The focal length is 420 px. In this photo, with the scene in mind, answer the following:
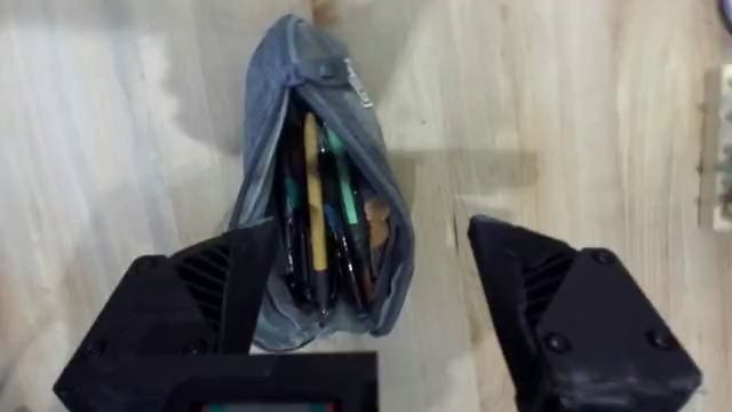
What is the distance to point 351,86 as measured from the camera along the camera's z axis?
0.923ft

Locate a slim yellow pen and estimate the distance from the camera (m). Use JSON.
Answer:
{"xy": [313, 200], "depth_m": 0.299}

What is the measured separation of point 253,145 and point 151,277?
0.397 ft

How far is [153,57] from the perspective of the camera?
326mm

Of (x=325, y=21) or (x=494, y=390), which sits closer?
(x=325, y=21)

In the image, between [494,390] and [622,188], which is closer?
[622,188]

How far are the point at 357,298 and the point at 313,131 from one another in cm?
12.8

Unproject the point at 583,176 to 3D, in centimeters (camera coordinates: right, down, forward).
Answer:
(17.0, -1.9, 33.5)

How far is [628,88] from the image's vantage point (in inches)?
12.79

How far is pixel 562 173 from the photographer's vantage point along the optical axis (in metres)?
0.334

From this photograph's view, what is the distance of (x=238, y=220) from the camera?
25.3 centimetres

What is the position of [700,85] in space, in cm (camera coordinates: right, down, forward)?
(25.6, -8.9, 32.4)

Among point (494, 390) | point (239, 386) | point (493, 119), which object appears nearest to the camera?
point (239, 386)

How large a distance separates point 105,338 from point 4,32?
0.321 m

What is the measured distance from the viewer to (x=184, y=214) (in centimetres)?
34.3

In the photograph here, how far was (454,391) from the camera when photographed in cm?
36.1

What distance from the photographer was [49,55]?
12.85 inches

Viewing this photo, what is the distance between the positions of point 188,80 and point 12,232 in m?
0.197
